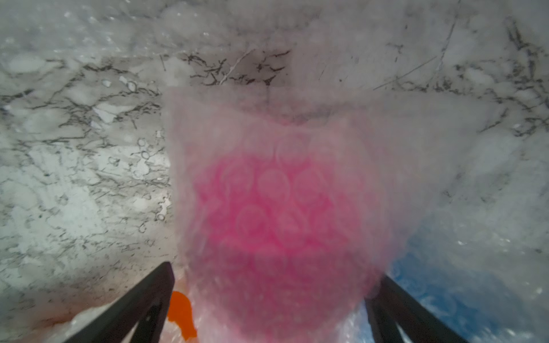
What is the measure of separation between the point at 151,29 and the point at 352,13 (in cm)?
11.3

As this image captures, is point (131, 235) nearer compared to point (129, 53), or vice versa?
point (129, 53)

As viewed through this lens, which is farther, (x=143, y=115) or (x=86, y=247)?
(x=86, y=247)

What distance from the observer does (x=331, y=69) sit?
0.382 feet

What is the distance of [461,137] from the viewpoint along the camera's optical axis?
133mm

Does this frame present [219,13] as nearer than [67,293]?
Yes

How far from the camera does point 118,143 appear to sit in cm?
12.9

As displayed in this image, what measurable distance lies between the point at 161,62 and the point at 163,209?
0.313ft

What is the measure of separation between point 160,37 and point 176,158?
0.067 m

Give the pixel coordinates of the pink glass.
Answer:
[267,213]

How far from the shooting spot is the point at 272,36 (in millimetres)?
110

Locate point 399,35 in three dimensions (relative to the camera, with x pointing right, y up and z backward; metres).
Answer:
(0.077, 0.071, -0.111)

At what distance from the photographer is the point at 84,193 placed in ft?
0.462

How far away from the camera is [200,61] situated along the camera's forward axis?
0.371 feet

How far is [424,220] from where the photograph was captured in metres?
0.158

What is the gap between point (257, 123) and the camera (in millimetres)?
126

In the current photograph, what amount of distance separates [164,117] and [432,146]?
0.602 ft

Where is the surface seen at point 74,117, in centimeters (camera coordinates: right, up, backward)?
(-12.3, 2.9, -12.2)
